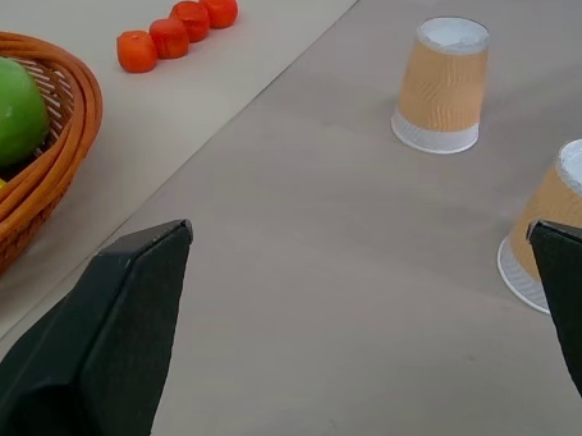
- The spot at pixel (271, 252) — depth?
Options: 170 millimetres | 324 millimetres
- 324 millimetres
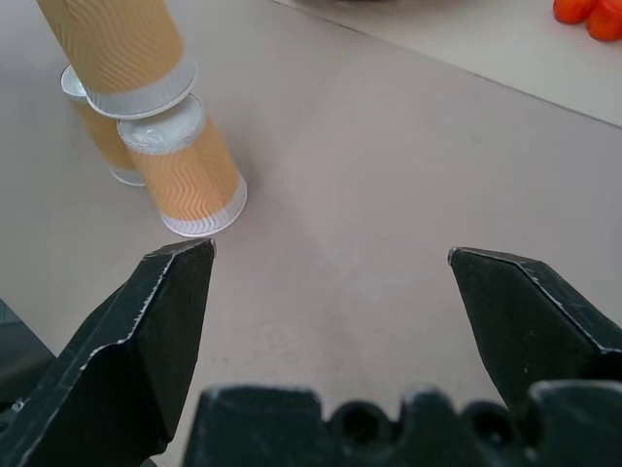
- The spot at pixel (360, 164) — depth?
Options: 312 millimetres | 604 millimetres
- 312 millimetres
